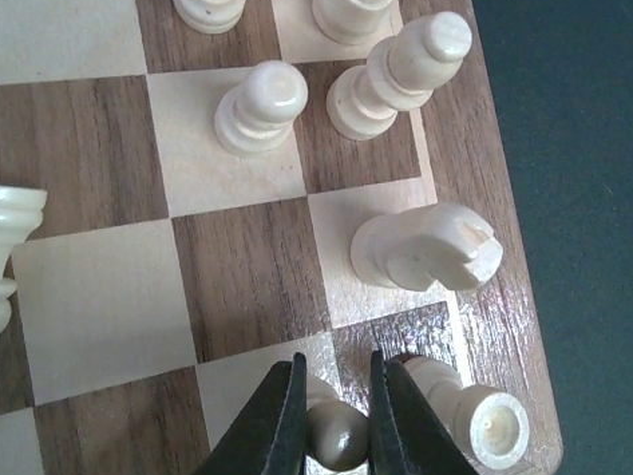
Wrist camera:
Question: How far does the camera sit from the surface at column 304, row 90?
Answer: 9.1 cm

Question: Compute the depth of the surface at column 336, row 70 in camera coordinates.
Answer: 12.2 cm

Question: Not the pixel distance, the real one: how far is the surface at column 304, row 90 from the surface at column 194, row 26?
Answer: 3.6 cm

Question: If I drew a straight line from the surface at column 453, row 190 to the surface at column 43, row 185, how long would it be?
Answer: 9.1 cm

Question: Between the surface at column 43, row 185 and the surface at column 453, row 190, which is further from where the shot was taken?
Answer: The surface at column 453, row 190

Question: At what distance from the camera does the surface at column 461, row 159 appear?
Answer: 13.1 cm

